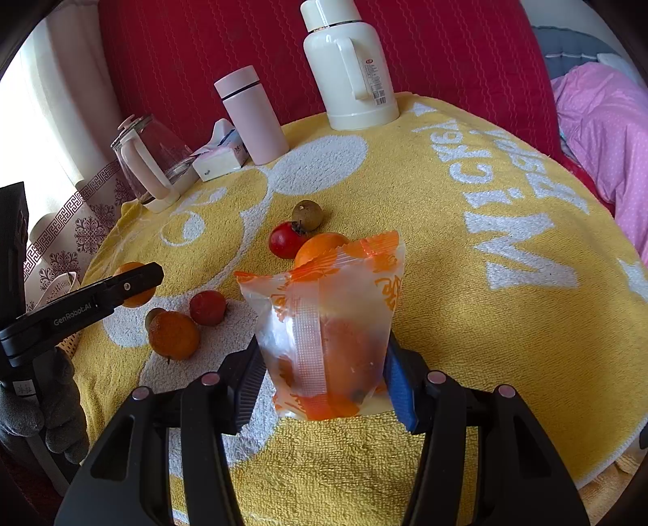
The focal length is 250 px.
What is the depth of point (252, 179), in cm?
32.4
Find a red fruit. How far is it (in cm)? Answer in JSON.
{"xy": [207, 307], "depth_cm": 16.5}
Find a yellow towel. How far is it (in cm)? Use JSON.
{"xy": [445, 202], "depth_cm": 18.3}
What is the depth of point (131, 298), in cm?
14.1
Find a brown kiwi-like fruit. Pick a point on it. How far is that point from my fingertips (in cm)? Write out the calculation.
Where the fingertips would meet: pixel (323, 335), depth ≈ 12.9 cm
Brown kiwi-like fruit: pixel (307, 215), depth ≈ 19.7 cm
Forward = object depth - fingertip depth = 19.7 - 12.9 = 6.8 cm
Right of the fingertips ≈ -1.2 cm
Down from the fingertips ≈ -7.8 cm
Distance = √(forward² + right² + down²) = √(6.8² + (-1.2)² + (-7.8)²) = 10.4 cm
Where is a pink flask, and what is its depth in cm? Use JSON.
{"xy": [251, 115], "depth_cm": 30.6}
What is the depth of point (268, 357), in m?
0.097
